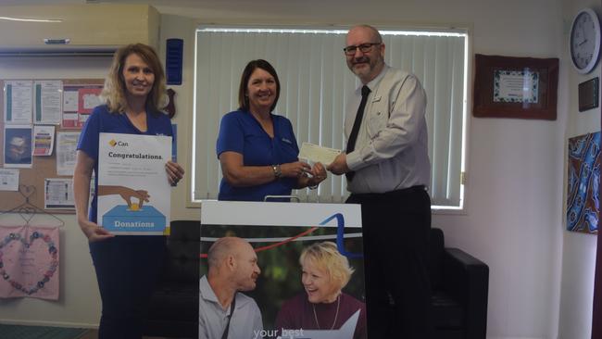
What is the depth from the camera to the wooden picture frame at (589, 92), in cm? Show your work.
Edges: (588, 79), (588, 110)
Physical span across the view: about 19.7 cm
Span in the image = 110 - 79 = 31 px
Focal length: about 430 px
Distance from the camera = focal length * physical span / span in the image = 430 * 19.7 / 31 = 273.3 cm
